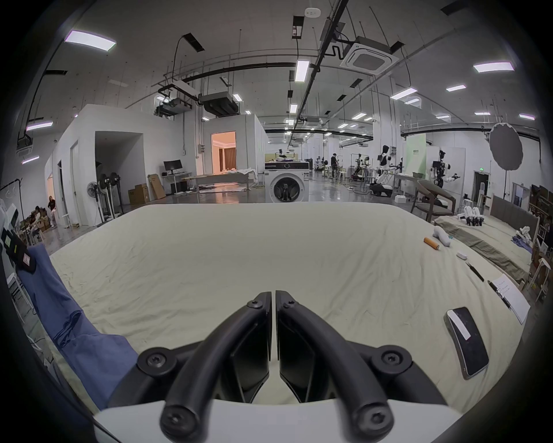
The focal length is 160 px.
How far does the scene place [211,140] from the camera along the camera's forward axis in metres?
6.319

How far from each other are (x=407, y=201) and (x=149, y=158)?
27.445 ft

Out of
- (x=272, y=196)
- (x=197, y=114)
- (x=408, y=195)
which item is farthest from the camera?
(x=197, y=114)

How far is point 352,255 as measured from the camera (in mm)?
433

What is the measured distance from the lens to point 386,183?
4.406m

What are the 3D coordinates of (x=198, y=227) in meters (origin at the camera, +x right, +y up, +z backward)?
(-0.339, -0.026, -0.659)

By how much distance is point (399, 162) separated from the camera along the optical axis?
551.0cm

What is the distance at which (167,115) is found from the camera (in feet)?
15.690

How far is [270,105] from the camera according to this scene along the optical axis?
7.613m

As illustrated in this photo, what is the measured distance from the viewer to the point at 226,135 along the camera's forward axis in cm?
647.2

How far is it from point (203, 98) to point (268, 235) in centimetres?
644.2

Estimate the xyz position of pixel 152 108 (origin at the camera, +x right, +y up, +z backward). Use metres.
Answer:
(-4.746, 4.324, -4.030)

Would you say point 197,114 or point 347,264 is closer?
point 347,264

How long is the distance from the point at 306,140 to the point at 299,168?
6.335m

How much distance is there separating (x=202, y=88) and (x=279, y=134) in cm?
427.2

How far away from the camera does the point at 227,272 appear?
38.0 centimetres

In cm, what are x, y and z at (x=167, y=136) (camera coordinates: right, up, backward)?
(-427.0, 332.3, -488.6)

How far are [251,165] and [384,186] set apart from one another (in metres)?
5.250

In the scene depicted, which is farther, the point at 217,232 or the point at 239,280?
the point at 217,232

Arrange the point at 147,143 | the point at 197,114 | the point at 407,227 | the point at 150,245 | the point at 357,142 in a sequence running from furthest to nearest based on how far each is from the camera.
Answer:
the point at 357,142 → the point at 197,114 → the point at 147,143 → the point at 407,227 → the point at 150,245

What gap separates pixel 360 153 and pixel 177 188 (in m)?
8.378

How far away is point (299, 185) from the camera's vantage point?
7.039ft

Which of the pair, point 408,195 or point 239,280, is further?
point 408,195
